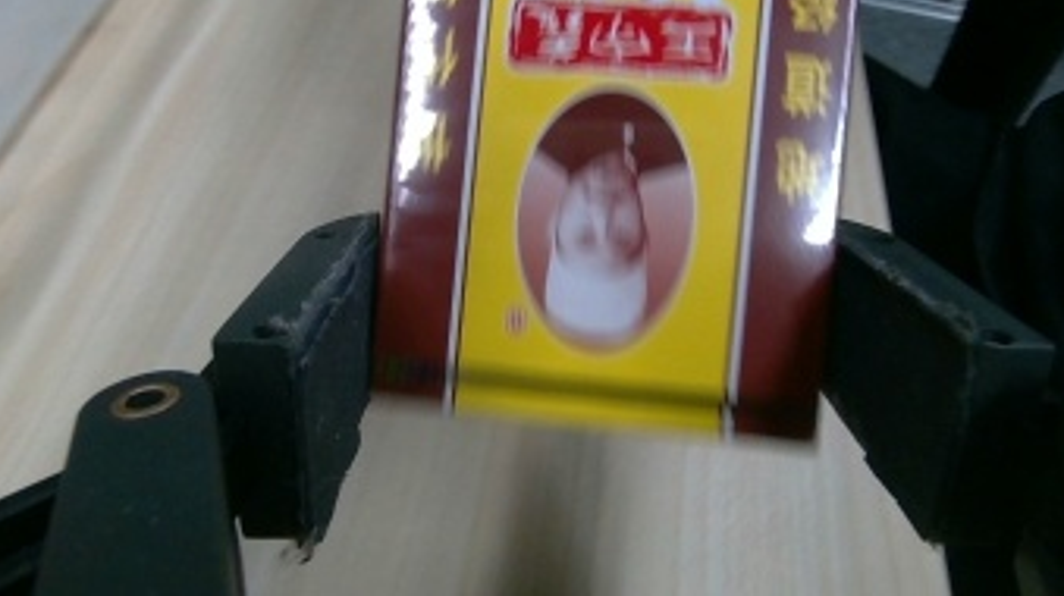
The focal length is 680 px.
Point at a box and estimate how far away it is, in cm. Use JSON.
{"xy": [613, 189], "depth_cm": 8.3}
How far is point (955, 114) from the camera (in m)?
0.350
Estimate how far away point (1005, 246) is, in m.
0.289
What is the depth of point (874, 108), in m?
0.343
